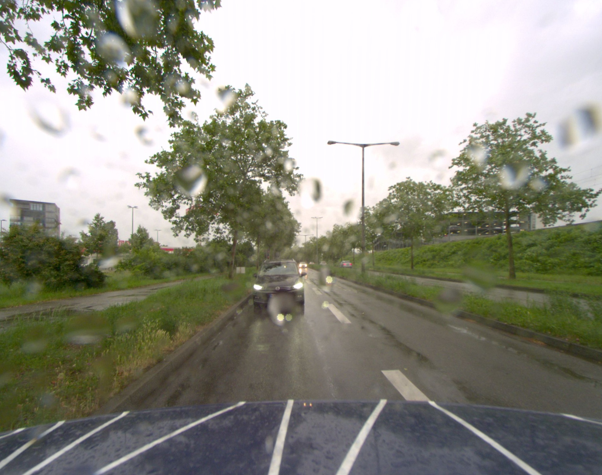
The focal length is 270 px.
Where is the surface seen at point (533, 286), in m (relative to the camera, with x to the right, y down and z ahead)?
(12.77, 2.72, 15.43)

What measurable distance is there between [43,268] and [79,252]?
1756 millimetres

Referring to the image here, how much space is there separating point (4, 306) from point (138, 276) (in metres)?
10.7

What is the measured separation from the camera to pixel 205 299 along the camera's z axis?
1011cm

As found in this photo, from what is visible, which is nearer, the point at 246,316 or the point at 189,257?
the point at 246,316

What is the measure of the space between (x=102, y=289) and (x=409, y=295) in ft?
51.9

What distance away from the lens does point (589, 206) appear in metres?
17.8

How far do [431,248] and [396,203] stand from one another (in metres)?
29.9

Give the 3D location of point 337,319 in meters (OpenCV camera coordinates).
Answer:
(1.01, 2.32, 7.63)

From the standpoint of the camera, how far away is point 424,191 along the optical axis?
103 feet

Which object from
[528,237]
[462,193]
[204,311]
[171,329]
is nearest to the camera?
[171,329]

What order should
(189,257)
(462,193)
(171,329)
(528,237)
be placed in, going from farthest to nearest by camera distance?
1. (528,237)
2. (189,257)
3. (462,193)
4. (171,329)

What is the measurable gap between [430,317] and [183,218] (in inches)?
545

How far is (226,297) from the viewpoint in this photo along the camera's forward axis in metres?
10.4

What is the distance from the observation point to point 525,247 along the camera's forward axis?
34.5m

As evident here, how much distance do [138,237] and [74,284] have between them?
2227 cm

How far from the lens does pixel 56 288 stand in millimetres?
12541

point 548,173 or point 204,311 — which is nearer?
point 204,311

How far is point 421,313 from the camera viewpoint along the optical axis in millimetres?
8346

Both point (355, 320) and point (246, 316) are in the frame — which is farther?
point (246, 316)

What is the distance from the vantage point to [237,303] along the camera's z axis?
9.77 metres

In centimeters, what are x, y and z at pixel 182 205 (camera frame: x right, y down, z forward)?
(-732, -191, 1687)

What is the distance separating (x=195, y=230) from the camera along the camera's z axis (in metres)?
18.0
